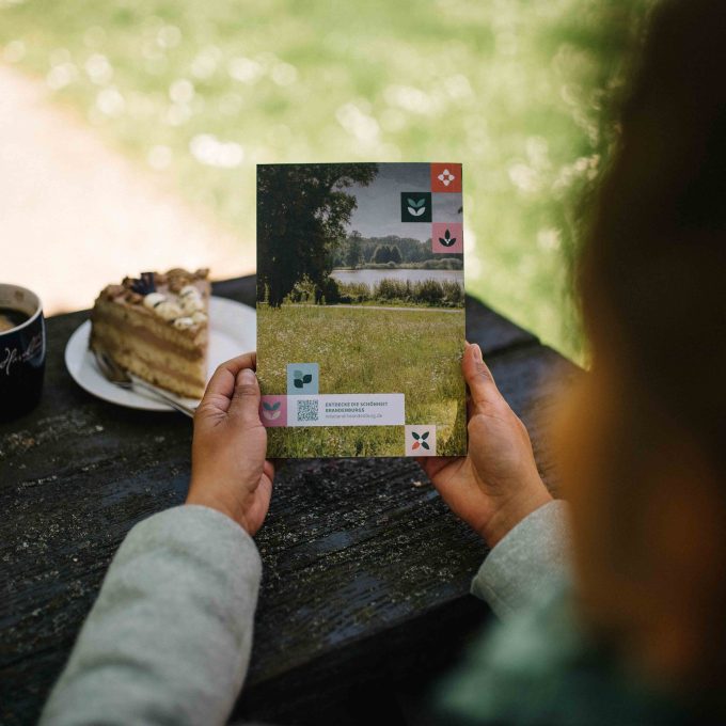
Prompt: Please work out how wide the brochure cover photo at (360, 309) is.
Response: I'd put it at 15.2 centimetres.

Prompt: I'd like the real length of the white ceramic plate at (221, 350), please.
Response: It comes to about 17.5 centimetres.

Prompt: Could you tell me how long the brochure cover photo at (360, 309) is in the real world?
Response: I make the brochure cover photo at (360, 309) about 21.6 centimetres.

